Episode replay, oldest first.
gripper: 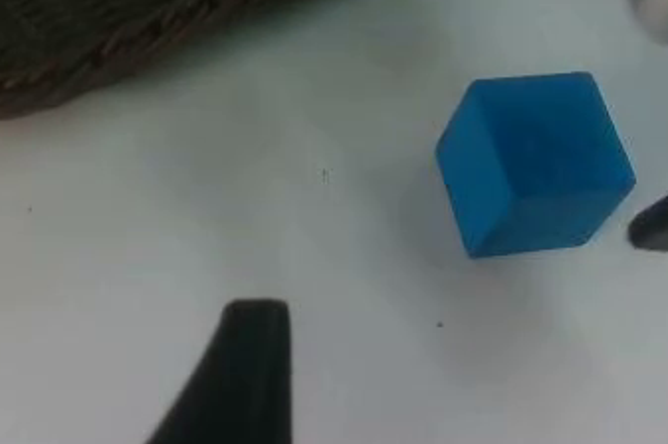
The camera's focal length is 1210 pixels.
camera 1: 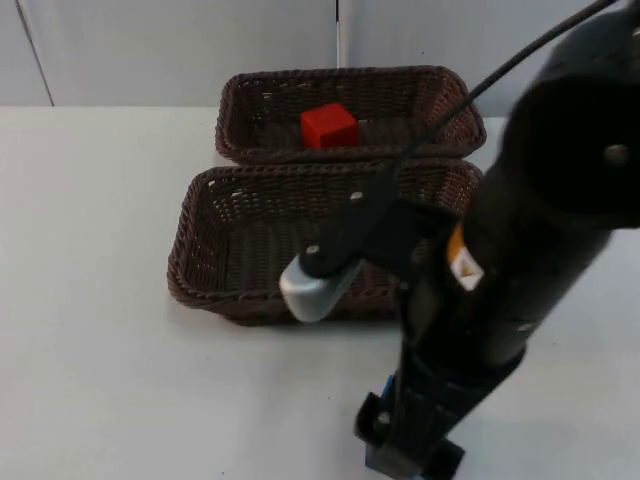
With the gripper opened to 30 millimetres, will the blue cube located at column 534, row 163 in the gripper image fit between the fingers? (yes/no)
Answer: No
